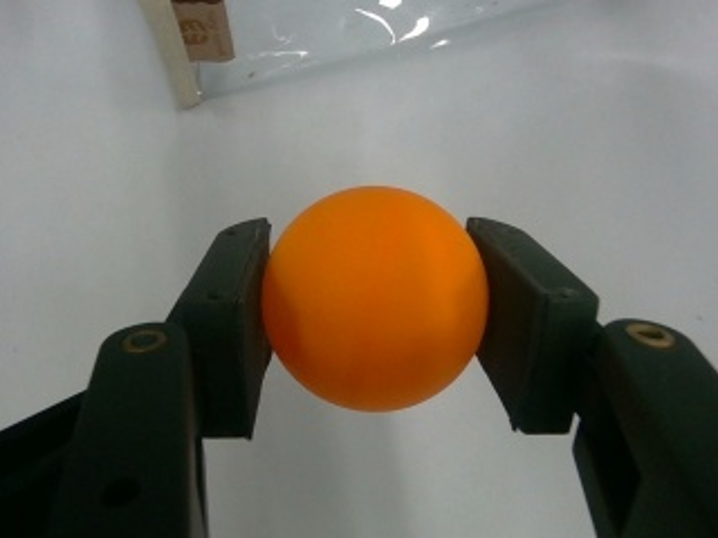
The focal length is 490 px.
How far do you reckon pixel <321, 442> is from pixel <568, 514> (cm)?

Looks like 10.1 cm.

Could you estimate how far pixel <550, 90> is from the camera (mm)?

213 mm, roughly.

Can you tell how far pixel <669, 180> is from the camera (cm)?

Somewhere near 20.9 cm.

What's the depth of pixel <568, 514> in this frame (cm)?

It's 19.6 cm away.

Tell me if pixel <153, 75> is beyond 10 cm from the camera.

Yes.

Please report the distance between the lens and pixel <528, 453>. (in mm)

Roughly 198 mm from the viewpoint.

